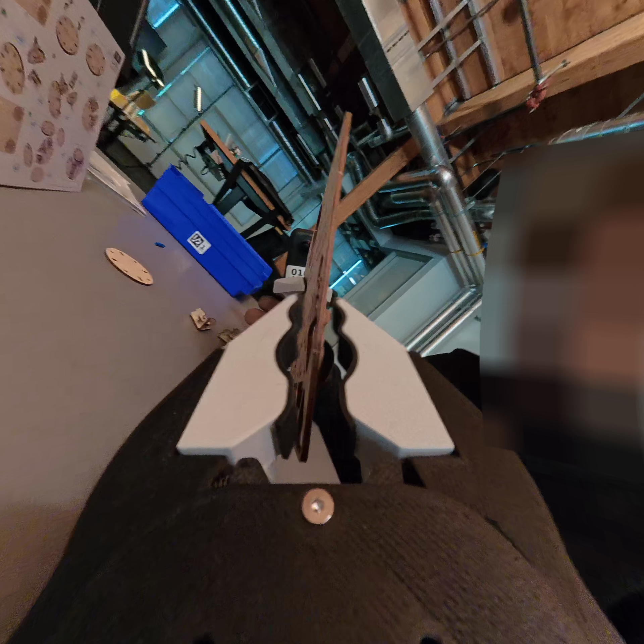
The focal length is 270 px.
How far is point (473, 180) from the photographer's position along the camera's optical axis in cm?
317.0

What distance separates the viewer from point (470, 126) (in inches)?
93.82

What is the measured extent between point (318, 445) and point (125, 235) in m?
0.387

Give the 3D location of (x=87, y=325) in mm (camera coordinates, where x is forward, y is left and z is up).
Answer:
(188, 163, -2)

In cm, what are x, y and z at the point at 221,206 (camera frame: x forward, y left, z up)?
(172.2, 64.0, 73.4)

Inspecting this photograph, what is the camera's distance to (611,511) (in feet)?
0.877

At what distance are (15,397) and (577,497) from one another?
1.524 ft

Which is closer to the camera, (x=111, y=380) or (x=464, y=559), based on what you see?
(x=464, y=559)

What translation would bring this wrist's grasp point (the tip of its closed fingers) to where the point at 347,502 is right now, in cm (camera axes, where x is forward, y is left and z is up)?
(-10.2, -0.5, -4.8)

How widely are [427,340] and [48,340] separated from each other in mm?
3651

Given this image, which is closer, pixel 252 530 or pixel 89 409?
pixel 252 530

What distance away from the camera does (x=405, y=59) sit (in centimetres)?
224.3

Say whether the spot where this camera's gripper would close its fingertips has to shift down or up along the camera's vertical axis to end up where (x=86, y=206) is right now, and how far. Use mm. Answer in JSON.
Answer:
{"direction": "up", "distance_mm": 128}

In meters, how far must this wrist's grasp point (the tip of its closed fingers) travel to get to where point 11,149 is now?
0.288

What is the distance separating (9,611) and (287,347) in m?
0.109

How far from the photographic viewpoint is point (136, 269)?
30.8cm

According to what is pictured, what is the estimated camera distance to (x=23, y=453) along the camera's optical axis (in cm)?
10.6

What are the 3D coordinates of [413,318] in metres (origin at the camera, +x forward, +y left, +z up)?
(3.576, -1.214, 0.051)

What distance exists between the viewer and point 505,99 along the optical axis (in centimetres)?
217.3

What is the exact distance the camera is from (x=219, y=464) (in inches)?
2.38

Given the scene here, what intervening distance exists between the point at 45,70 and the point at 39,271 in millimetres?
173

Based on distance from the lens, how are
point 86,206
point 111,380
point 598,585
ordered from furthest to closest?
point 86,206
point 598,585
point 111,380

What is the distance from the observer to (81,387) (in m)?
0.149

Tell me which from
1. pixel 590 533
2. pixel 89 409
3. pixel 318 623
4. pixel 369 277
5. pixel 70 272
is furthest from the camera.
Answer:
pixel 369 277

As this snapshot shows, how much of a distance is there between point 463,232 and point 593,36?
1446 mm

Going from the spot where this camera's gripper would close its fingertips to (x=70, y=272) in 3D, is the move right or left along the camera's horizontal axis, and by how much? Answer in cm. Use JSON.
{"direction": "left", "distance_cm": 20.0}

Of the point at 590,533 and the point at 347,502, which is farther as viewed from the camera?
the point at 590,533
